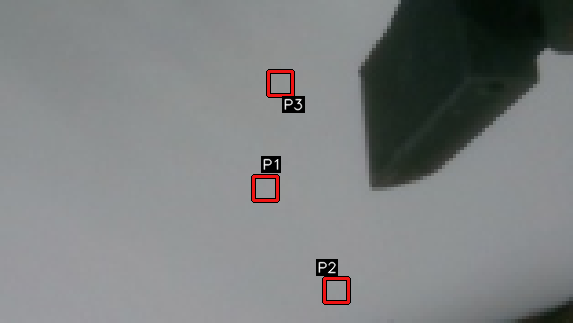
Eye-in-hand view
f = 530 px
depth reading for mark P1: 0.27 m
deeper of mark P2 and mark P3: mark P2
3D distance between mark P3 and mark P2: 0.16 m
